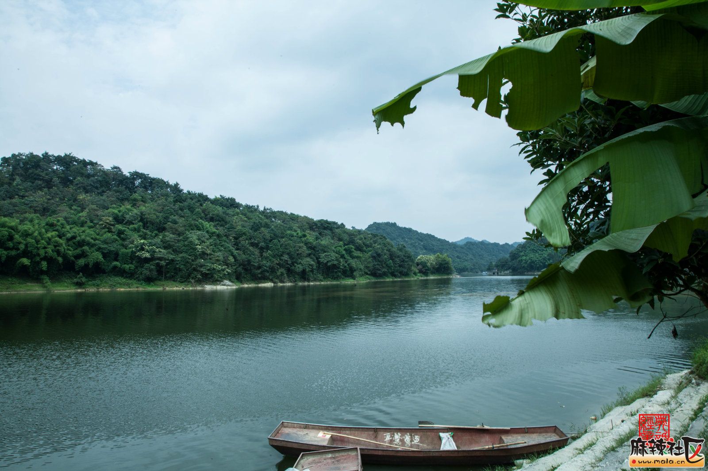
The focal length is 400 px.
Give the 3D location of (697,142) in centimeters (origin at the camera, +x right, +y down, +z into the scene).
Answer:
(157, -43, 183)

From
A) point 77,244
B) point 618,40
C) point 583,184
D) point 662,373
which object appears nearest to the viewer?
point 618,40

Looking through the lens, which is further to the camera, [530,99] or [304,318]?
[304,318]

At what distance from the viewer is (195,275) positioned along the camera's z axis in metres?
58.8

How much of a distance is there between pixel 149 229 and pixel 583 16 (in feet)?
231

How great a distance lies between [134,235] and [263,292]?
69.6ft

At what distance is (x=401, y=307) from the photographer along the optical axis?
1462 inches

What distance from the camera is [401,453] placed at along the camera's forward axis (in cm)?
840

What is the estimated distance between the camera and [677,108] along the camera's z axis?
6.66ft

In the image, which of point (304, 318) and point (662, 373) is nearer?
point (662, 373)

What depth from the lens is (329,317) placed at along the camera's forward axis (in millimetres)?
31219

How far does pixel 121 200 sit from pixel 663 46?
8640 centimetres

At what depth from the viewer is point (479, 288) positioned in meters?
61.8

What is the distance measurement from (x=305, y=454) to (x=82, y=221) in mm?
63517

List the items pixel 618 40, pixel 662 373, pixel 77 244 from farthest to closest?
1. pixel 77 244
2. pixel 662 373
3. pixel 618 40

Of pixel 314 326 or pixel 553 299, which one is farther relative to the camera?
pixel 314 326

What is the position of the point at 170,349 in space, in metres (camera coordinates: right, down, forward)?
(-9.27, 5.78, 20.16)

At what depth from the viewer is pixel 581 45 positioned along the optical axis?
2975mm

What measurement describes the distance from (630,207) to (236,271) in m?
68.6

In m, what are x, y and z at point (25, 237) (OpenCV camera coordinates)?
(-38.26, 0.23, 46.44)

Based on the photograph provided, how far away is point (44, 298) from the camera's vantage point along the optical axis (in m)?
38.9

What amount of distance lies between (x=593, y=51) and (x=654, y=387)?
1091cm

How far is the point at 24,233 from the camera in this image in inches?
1844
